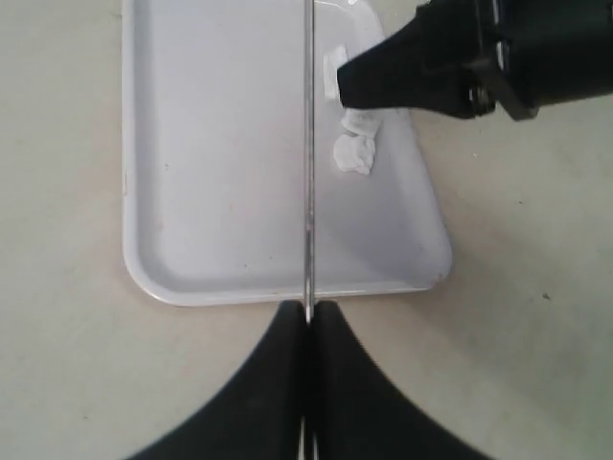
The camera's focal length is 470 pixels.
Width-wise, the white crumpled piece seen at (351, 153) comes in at 29mm.
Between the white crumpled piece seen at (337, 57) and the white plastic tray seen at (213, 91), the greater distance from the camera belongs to the white crumpled piece.
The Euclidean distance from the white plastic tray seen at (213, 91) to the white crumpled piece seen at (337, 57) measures 108mm.
